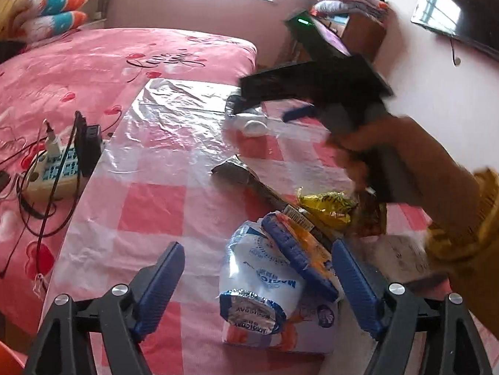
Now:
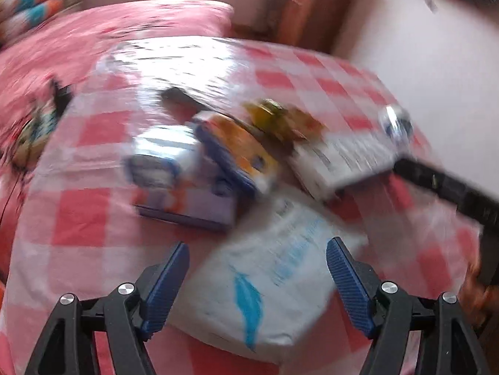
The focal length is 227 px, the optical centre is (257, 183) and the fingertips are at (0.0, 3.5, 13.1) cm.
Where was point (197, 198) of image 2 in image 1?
[303, 333]
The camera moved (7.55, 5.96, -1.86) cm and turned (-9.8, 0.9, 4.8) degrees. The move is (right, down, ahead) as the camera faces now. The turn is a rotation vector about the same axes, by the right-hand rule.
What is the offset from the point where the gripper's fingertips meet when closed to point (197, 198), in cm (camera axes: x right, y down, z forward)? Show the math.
Match in image 1: (303, 333)
Lens distortion: too large to triangulate
Depth by eye ≈ 15.0 cm
Right of the camera = (x - centre x) · depth / focal length = (197 - 257) · 15.0 / 227 = -4.0 cm
Down from the camera = (y - centre y) · depth / focal length = (198 - 183) · 15.0 / 227 = 1.0 cm
From the fingertips = (right, down, depth) - fingertips = (-4.0, 1.0, 15.0) - (0.0, 3.5, 13.1) = (-4.0, -2.5, 1.9) cm
Would closing now pinch that exact spot? no
